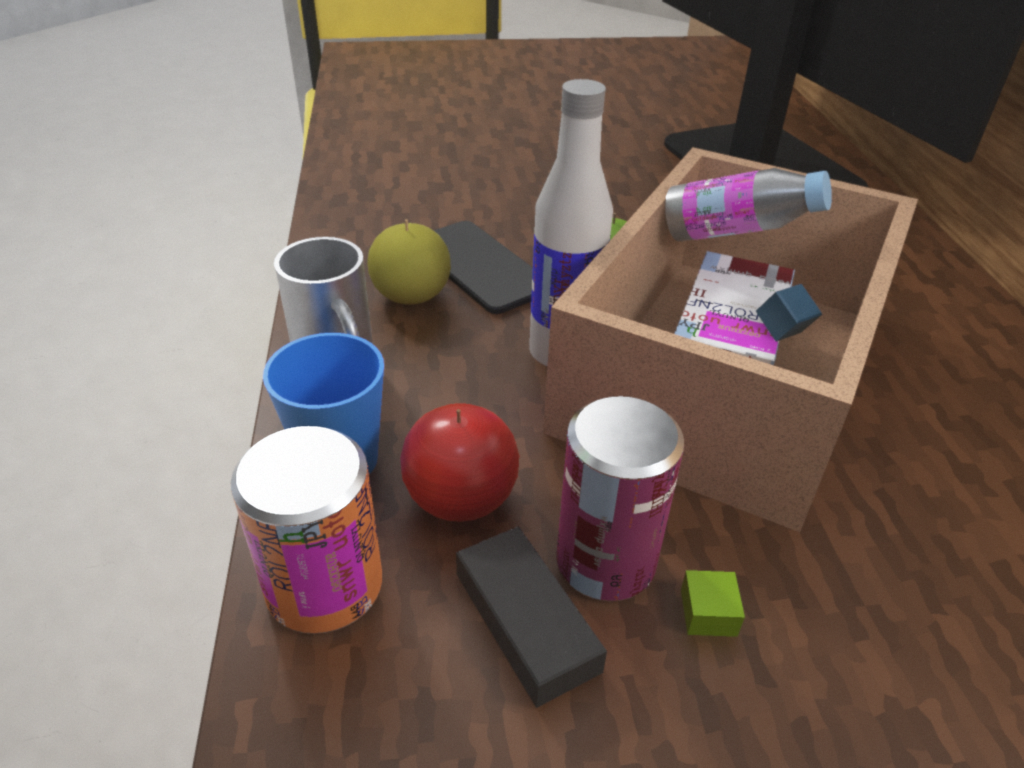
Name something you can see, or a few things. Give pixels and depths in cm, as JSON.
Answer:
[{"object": "bottle", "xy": [744, 203], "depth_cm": 63.0}, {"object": "block", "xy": [712, 603], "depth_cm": 48.4}]

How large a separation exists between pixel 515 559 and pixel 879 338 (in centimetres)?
43.1

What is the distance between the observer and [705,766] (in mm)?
430

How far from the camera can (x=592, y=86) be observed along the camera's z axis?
21.92 inches

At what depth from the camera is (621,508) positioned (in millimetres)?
445

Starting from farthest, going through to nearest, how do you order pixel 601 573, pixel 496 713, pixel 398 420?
pixel 398 420
pixel 601 573
pixel 496 713

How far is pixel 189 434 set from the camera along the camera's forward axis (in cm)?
156.6

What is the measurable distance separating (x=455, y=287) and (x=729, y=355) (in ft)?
1.11

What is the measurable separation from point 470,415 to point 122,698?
3.055 feet

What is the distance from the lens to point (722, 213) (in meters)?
0.64

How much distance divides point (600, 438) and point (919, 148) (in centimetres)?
70.0

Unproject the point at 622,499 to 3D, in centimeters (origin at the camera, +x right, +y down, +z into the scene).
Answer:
(6.1, 6.4, 44.0)

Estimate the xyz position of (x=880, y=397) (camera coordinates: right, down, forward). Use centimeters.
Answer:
(30.8, 1.1, 66.4)

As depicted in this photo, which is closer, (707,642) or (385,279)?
(707,642)

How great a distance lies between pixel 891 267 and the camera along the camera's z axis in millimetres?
594

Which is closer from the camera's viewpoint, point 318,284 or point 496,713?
point 496,713

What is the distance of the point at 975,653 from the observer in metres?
0.48

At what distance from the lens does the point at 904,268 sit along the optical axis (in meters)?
0.82
